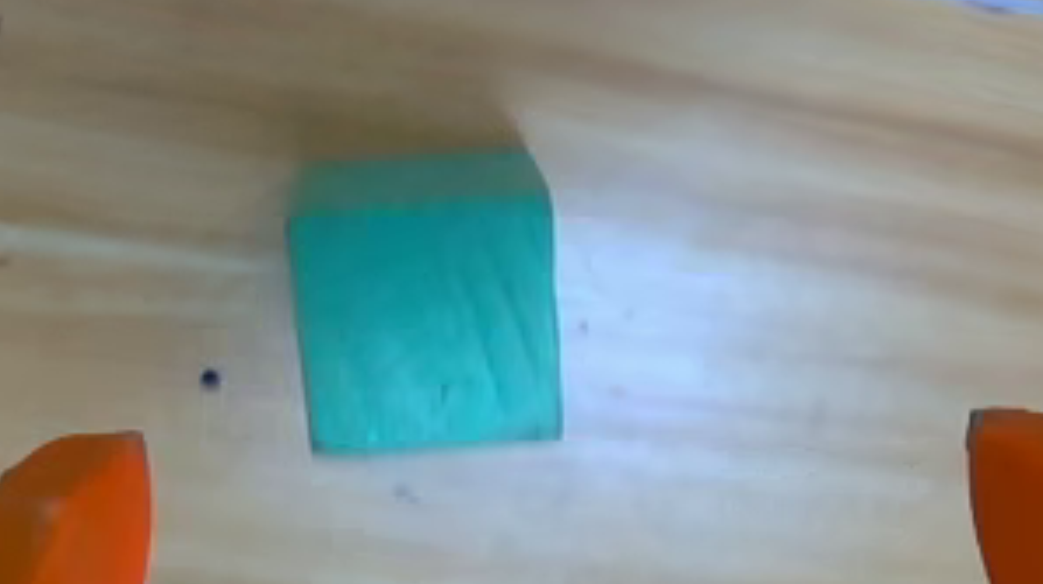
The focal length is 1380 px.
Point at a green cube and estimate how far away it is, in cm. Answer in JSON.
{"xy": [428, 298], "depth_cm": 21.0}
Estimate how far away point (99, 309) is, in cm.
25.0
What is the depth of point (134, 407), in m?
0.26
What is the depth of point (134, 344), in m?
0.25
